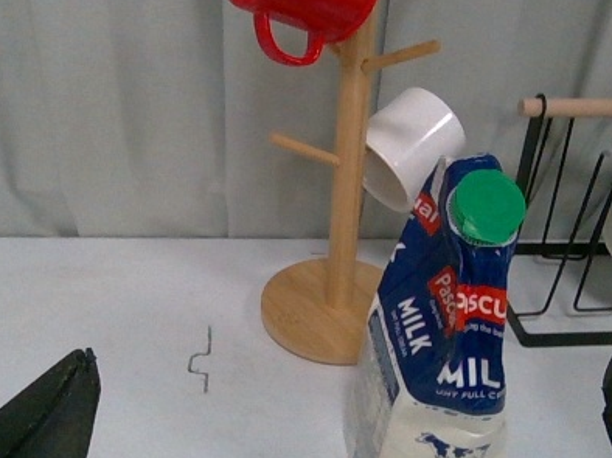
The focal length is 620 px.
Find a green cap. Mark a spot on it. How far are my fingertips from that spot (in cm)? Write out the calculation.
Where the fingertips would meet: pixel (336, 356), depth: about 10.2 cm
Green cap: pixel (488, 201), depth: about 25.7 cm
Forward = object depth - fingertip depth = 25.7 - 10.2 = 15.5 cm
Right of the fingertips: about 7.7 cm
Down from the fingertips: about -3.2 cm
Straight-line distance = sqrt(forward^2 + right^2 + down^2) = sqrt(15.5^2 + 7.7^2 + (-3.2)^2) = 17.6 cm
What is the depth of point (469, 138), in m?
0.527
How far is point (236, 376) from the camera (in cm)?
44.7
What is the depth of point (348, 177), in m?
0.429
